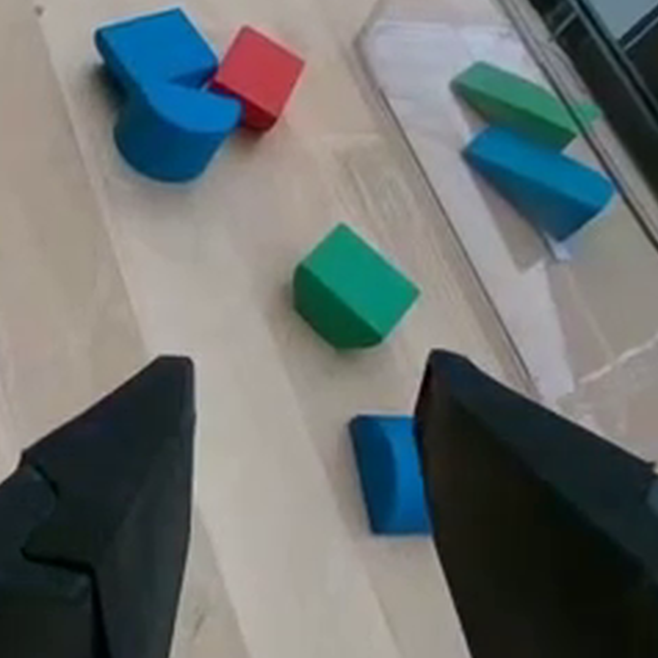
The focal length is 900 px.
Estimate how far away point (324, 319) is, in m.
0.313
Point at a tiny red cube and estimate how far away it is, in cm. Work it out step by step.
Pixel: (258, 70)
Edges: (222, 60), (286, 98)
Size in pixels = sqrt((286 - 222)**2 + (98 - 60)**2) = 74 px
True size ~ 2.9 cm
Depth = focal length * true size / size in pixels = 900 * 2.9 / 74 = 35.3 cm
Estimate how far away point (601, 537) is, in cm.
6.5
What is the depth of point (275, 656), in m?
0.249
